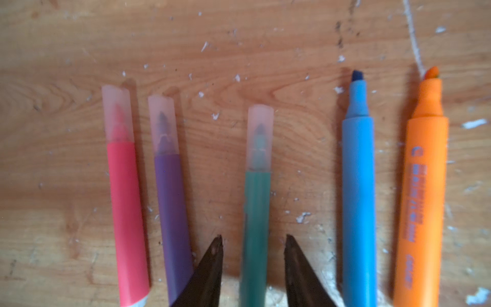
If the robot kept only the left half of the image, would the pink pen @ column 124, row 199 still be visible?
Yes
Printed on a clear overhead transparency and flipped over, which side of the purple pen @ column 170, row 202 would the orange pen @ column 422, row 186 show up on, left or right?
Left
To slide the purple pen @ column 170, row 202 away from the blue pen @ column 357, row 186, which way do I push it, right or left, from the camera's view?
Left
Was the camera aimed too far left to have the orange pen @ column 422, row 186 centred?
Yes
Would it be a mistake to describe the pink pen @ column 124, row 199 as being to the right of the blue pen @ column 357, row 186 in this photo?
Yes
